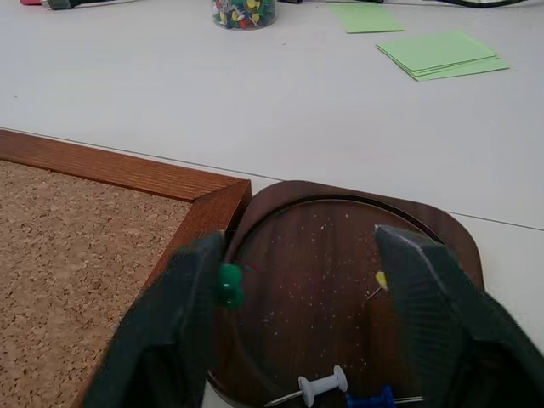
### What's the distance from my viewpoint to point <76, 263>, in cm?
12.3 centimeters

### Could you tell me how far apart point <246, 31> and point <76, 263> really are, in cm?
28.1 centimeters

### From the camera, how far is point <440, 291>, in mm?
66 millimeters

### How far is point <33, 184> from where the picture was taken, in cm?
15.4 centimeters

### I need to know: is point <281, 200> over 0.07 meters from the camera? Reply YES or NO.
YES

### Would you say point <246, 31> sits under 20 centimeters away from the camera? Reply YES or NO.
NO

